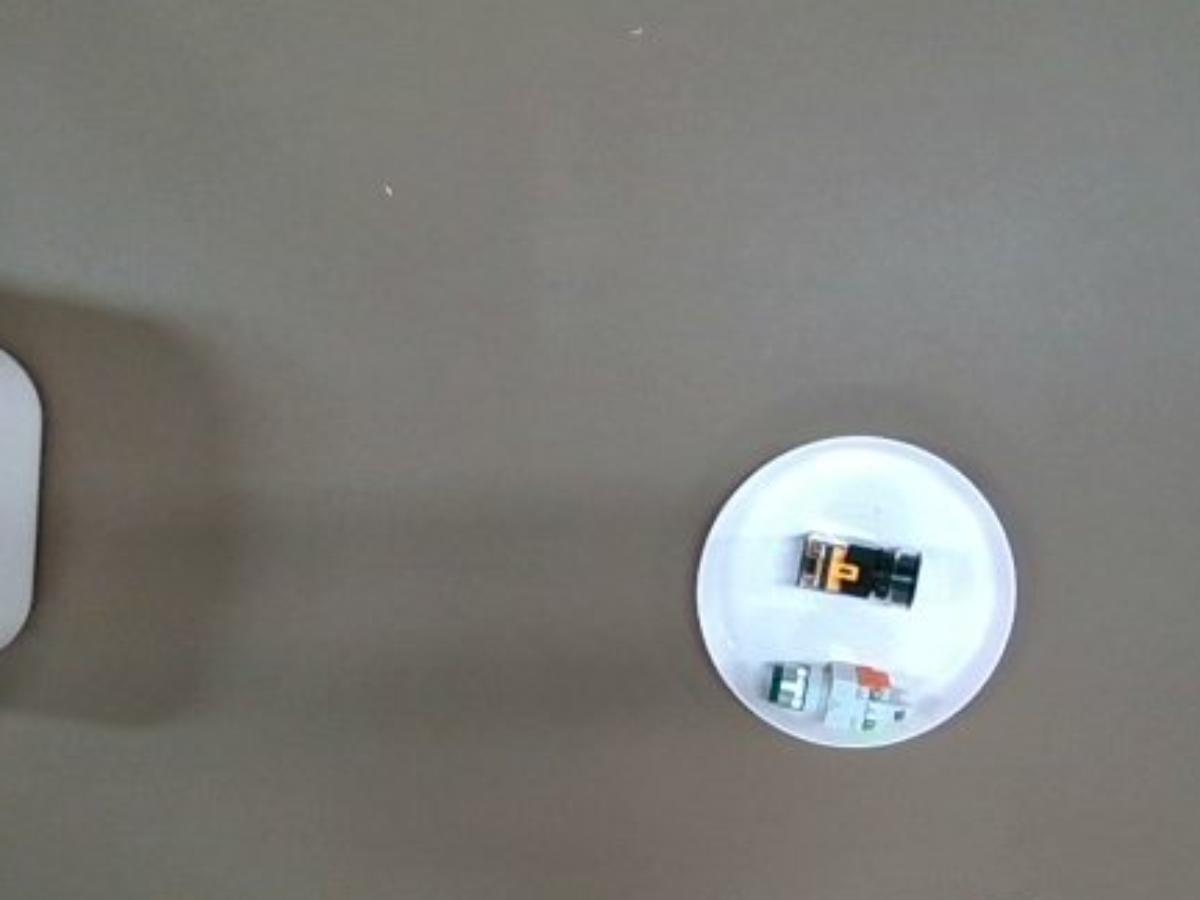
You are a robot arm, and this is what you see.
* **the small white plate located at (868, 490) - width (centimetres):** 18.5
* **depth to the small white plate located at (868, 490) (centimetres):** 63.0
